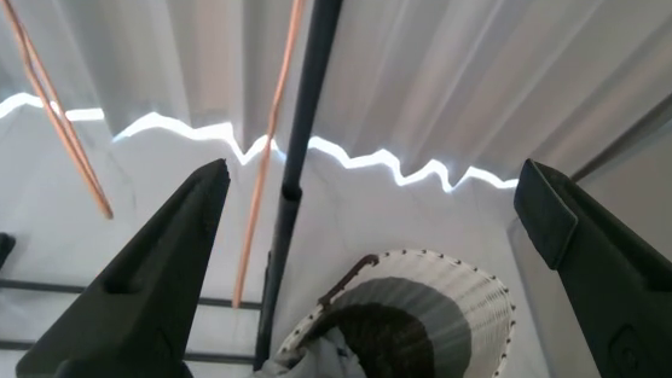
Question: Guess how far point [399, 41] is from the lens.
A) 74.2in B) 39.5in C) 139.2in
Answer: B)

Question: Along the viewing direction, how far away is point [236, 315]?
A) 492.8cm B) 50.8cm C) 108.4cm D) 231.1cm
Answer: C)

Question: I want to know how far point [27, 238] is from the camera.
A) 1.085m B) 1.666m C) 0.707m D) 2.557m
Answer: A)

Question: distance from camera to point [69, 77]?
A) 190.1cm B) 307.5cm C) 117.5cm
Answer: C)

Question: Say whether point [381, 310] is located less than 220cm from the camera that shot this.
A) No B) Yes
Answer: B)

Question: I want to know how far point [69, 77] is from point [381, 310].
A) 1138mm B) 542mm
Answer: A)

